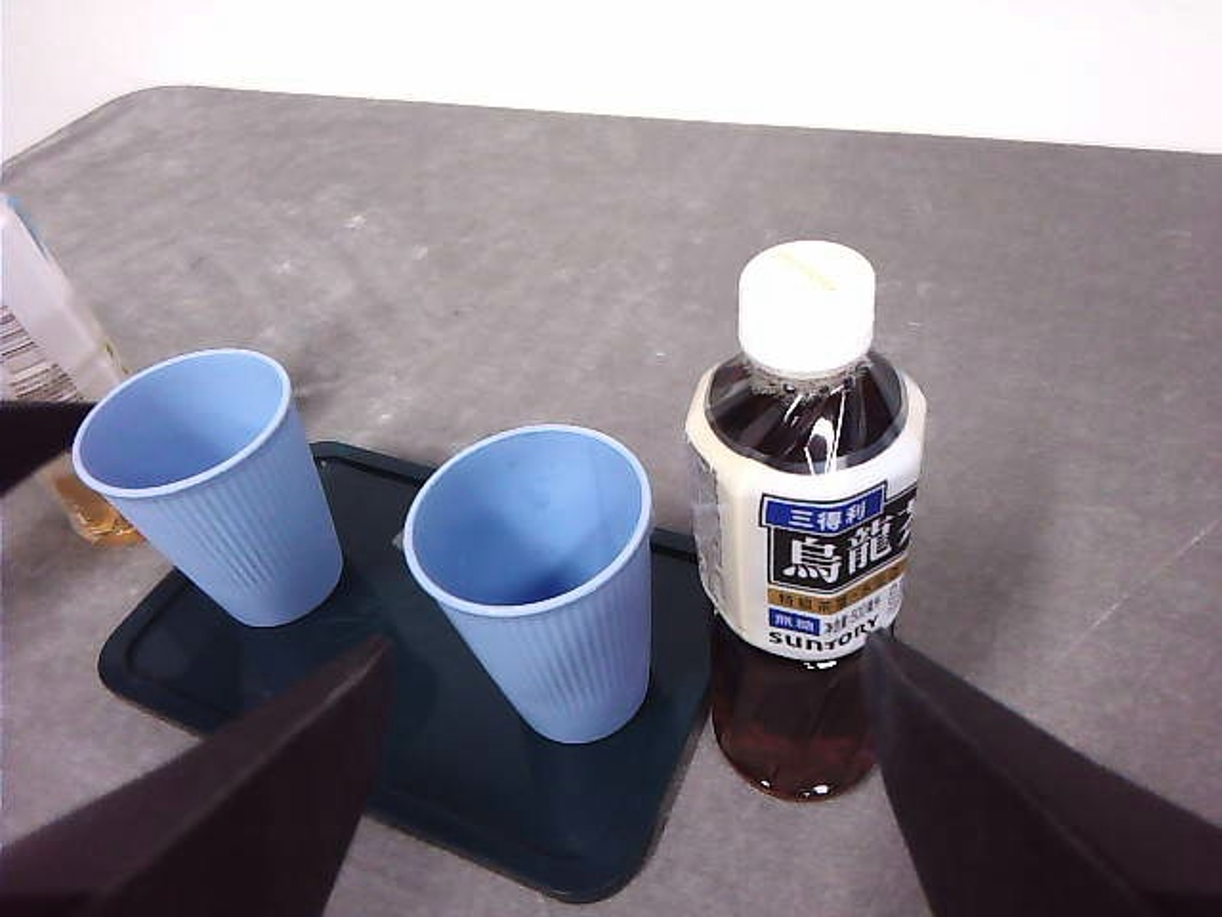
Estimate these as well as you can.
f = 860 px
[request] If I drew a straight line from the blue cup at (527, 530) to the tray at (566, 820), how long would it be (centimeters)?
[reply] Roughly 10.8 centimeters
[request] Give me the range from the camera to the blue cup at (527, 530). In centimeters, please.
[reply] Roughly 33.9 centimeters
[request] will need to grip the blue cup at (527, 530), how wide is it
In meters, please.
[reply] Roughly 0.075 meters
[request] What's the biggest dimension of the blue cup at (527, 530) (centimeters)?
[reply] Roughly 11.1 centimeters
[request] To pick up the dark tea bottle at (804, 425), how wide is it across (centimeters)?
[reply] Roughly 5.5 centimeters
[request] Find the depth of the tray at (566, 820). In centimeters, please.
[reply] Roughly 31.7 centimeters
